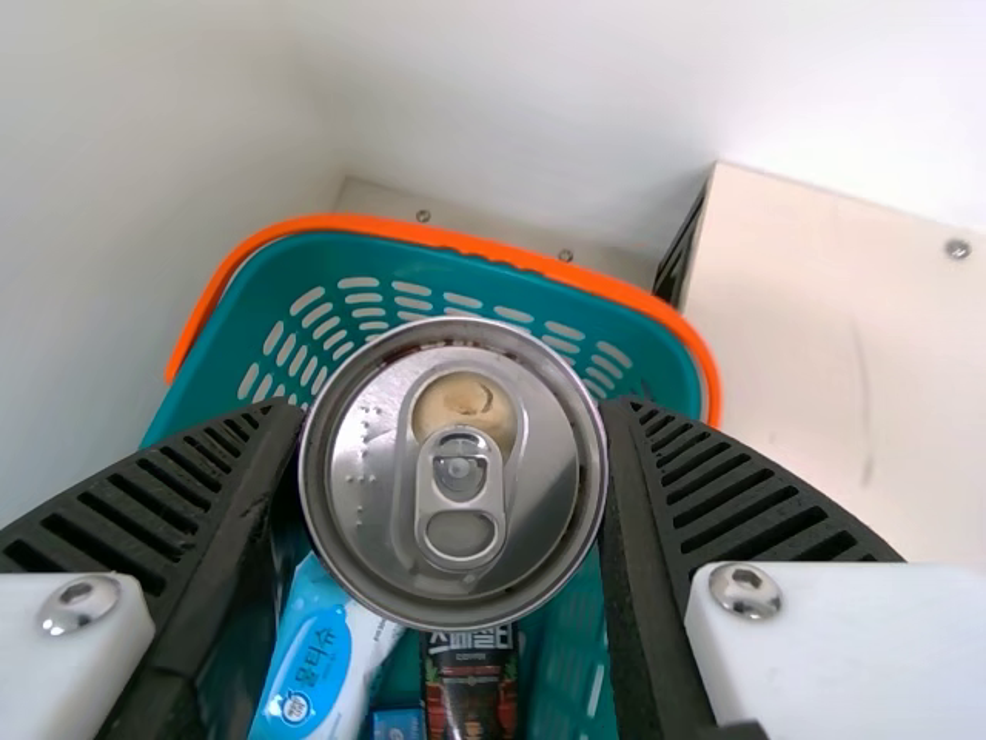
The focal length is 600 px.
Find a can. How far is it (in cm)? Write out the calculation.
Pixel: (453, 463)
Opposite edges: (452, 318), (452, 629)
Apparent size = 629 - 318 = 311 px
True size ≈ 5.6 cm
Distance = focal length × true size / apparent size = 600 × 5.6 / 311 = 10.8 cm
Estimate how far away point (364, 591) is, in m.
0.103
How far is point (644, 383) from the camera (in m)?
0.356
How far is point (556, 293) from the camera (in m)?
0.347
